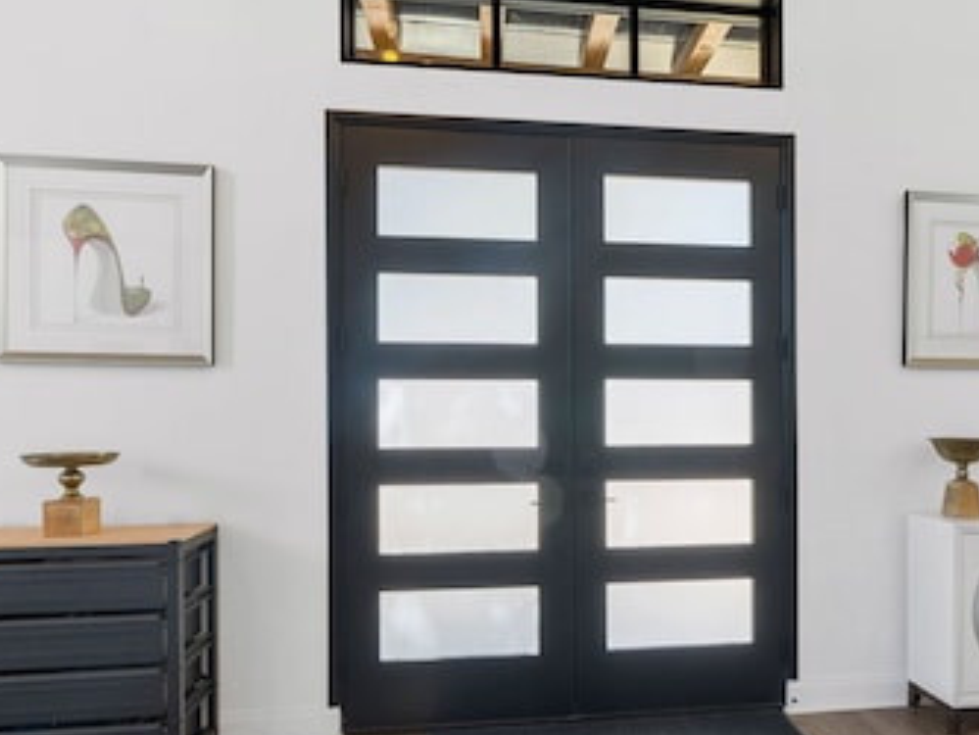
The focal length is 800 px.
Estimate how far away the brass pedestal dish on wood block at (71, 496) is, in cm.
253.5
